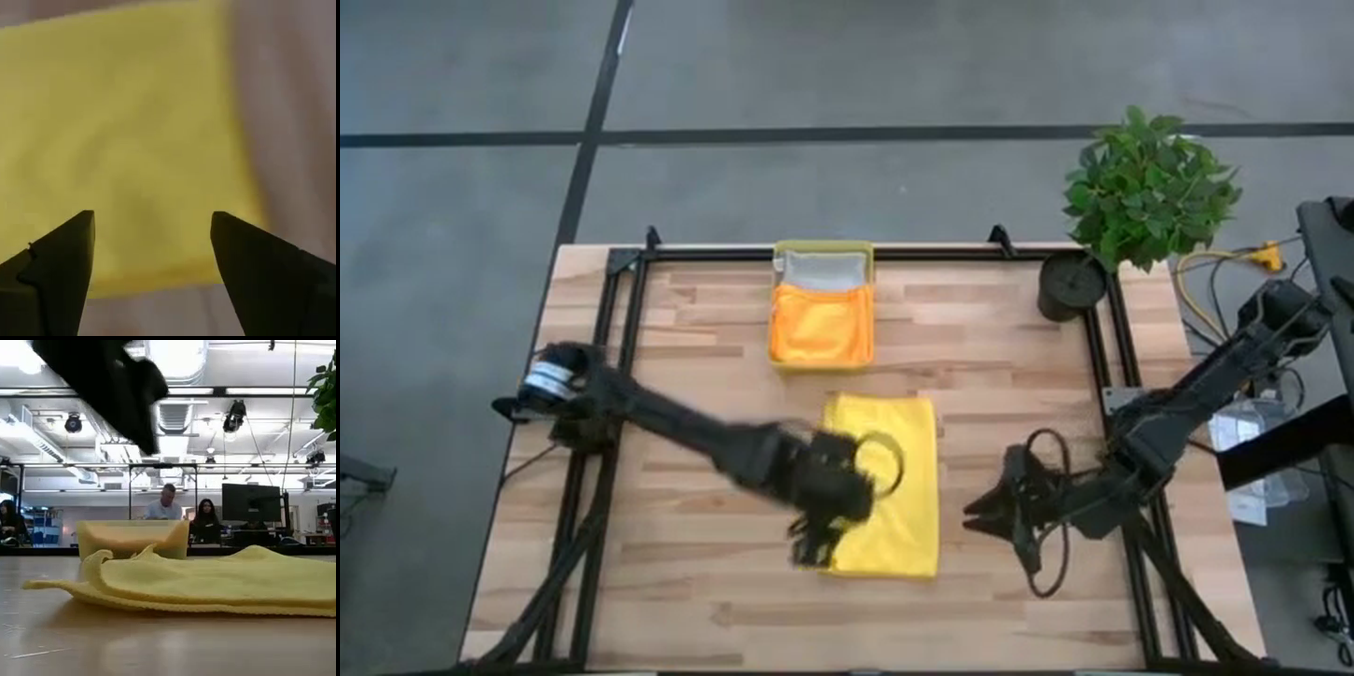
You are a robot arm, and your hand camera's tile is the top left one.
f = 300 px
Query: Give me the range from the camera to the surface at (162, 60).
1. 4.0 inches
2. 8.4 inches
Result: 2. 8.4 inches
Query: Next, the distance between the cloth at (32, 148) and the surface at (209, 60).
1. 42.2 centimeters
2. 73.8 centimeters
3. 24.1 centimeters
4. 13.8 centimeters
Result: 4. 13.8 centimeters
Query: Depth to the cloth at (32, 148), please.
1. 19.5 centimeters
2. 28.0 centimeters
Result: 1. 19.5 centimeters
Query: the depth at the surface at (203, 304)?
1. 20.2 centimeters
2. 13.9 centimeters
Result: 1. 20.2 centimeters
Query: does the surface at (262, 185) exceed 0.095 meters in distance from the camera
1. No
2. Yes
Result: 2. Yes
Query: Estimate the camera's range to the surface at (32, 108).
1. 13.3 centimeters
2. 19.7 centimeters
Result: 2. 19.7 centimeters
